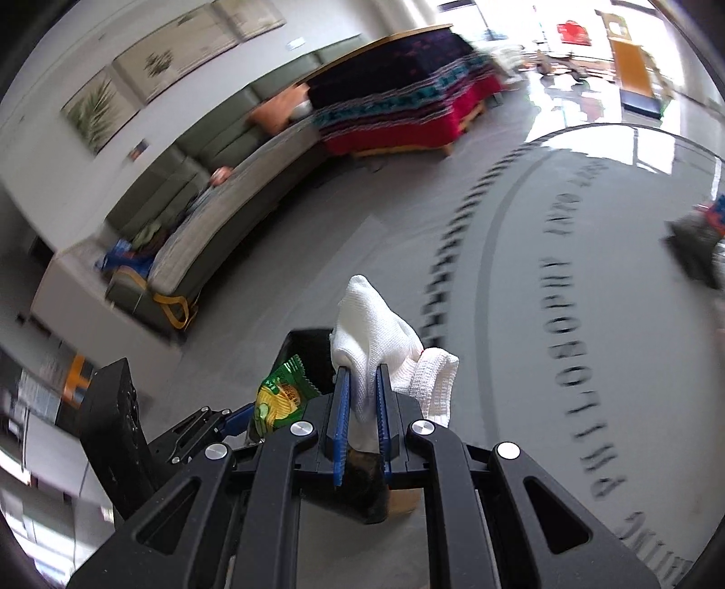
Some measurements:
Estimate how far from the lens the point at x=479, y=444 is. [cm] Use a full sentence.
In this image, the depth of the point at x=479, y=444 is roughly 16.4cm.
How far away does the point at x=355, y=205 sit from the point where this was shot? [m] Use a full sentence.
Seen from the camera, the point at x=355, y=205 lies at a depth of 1.294m.
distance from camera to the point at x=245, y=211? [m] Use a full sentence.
Measured from the camera, the point at x=245, y=211 is 1.397m away.
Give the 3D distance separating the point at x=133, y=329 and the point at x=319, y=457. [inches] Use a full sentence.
The point at x=133, y=329 and the point at x=319, y=457 sit about 60.0in from each other.
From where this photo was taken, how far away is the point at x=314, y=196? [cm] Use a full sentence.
The camera is separated from the point at x=314, y=196 by 159.2cm.
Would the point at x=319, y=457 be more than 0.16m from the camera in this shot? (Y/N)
N.
